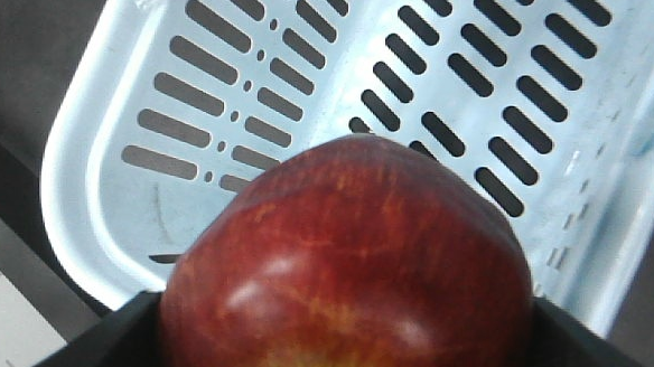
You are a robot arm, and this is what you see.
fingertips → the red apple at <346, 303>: 1.3 inches
